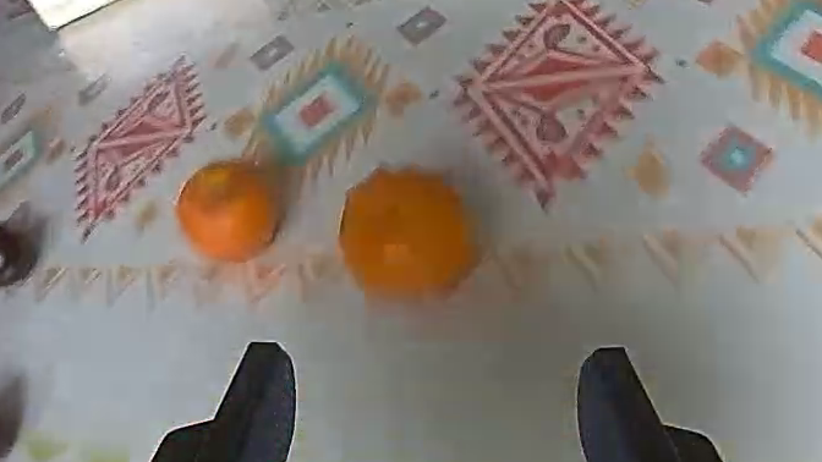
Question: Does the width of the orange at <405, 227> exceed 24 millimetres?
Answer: yes

